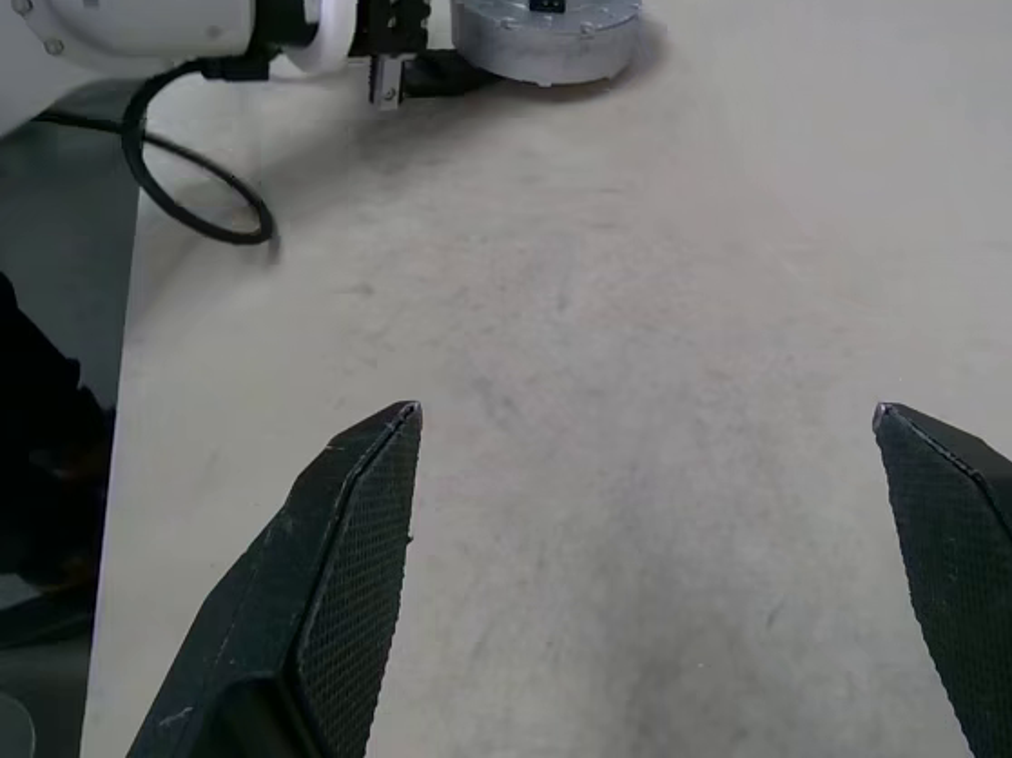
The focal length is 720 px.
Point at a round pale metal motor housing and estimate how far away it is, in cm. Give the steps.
Location: (541, 15)
Edges: (452, 17), (639, 17)
Size in pixels = 639 - 452 = 187 px
Real size ~ 8.3 cm
Depth = focal length * real size / size in pixels = 720 * 8.3 / 187 = 32.0 cm
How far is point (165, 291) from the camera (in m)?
0.252
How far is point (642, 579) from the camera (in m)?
0.175
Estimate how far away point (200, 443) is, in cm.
20.9
